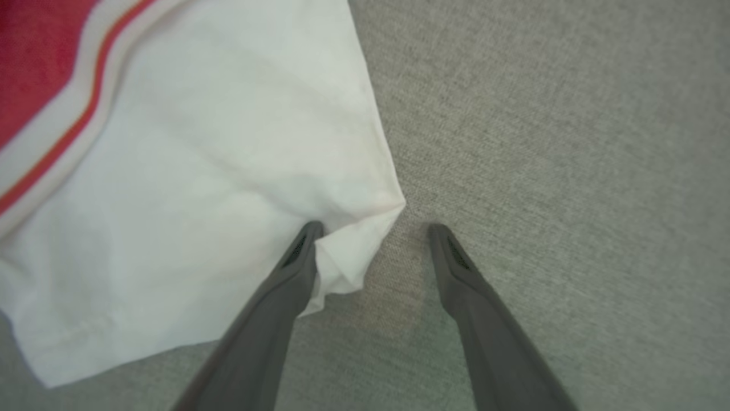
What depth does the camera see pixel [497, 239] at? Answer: Pixel [497, 239] sits about 94 millimetres away.
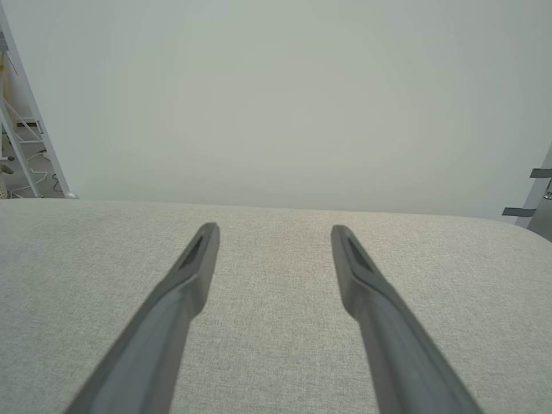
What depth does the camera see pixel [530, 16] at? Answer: Pixel [530, 16] sits about 456 millimetres away.
